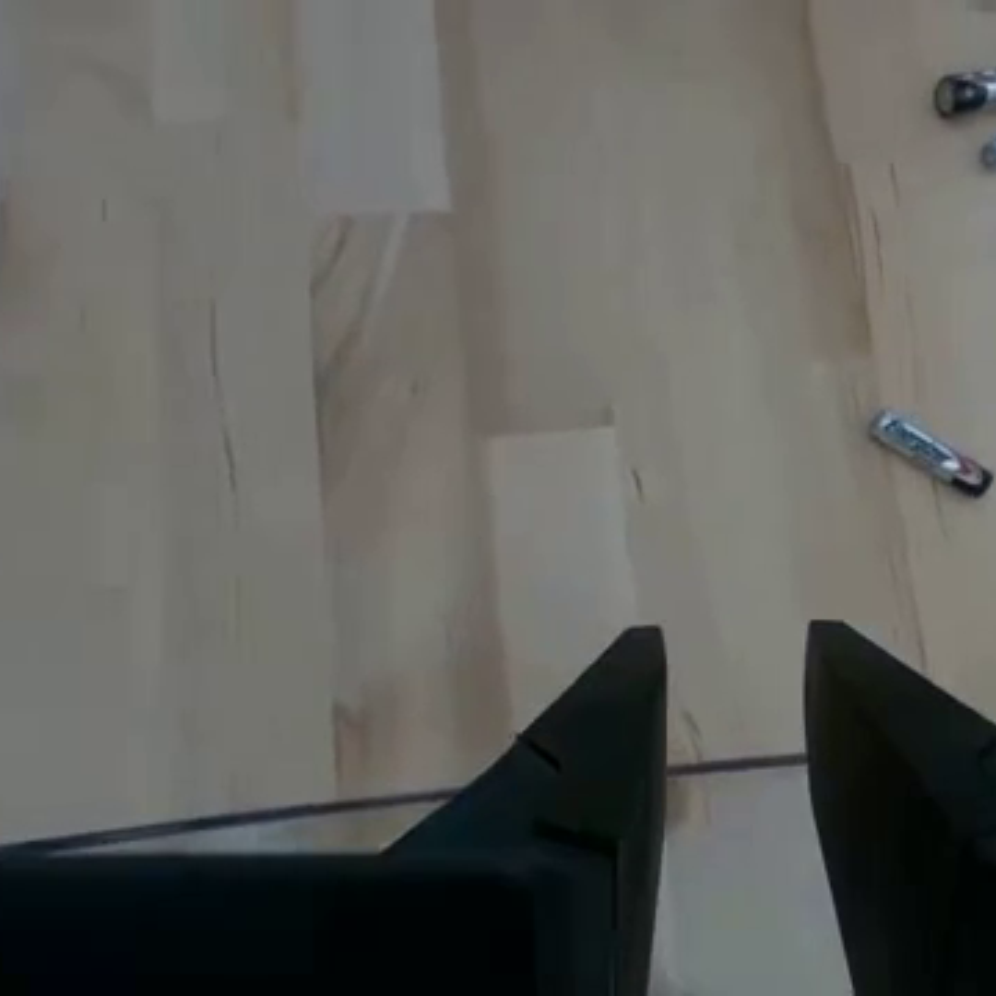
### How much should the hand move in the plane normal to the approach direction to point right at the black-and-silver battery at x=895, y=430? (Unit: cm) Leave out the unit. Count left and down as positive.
-8, 3

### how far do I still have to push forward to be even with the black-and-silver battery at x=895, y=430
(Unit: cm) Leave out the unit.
19

